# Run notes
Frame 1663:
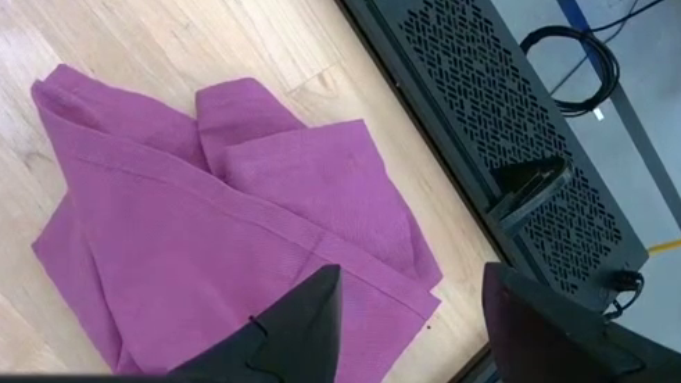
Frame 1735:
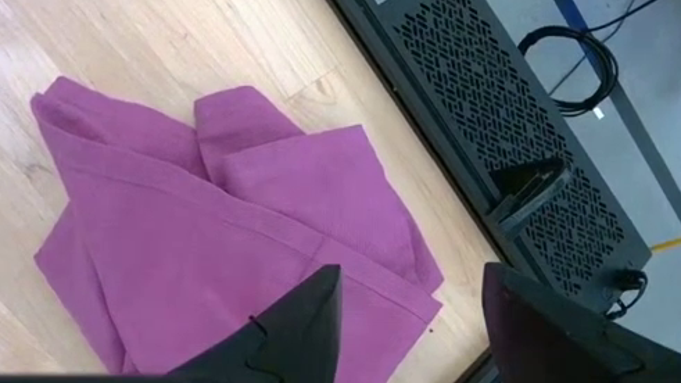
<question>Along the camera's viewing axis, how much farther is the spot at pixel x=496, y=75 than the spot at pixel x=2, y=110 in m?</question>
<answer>Around 0.412 m deeper.</answer>
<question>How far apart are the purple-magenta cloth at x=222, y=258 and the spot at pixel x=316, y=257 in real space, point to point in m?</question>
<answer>Looks like 0.050 m.</answer>
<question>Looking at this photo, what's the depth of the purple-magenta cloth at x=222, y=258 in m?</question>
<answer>0.243 m.</answer>
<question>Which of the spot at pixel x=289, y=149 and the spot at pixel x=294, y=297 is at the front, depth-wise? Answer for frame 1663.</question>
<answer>Pretty sure it's the spot at pixel x=294, y=297.</answer>
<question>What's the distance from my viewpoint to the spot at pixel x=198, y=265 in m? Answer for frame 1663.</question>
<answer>Around 0.240 m.</answer>
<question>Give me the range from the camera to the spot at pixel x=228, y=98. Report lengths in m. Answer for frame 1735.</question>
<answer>Roughly 0.262 m from the viewpoint.</answer>
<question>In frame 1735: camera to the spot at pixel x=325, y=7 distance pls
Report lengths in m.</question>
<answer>0.300 m, roughly.</answer>
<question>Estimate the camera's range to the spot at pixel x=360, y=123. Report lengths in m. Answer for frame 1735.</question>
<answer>Roughly 0.300 m from the viewpoint.</answer>
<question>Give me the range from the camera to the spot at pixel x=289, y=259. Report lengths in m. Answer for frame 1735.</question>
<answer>The camera is 0.244 m from the spot at pixel x=289, y=259.</answer>
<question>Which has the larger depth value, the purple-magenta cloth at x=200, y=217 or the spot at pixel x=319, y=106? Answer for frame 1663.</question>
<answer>The spot at pixel x=319, y=106 is farther.</answer>
